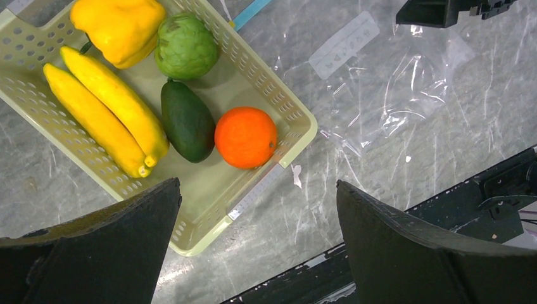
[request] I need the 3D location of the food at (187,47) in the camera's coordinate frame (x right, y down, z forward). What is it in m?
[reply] (-0.086, -0.113, 0.291)
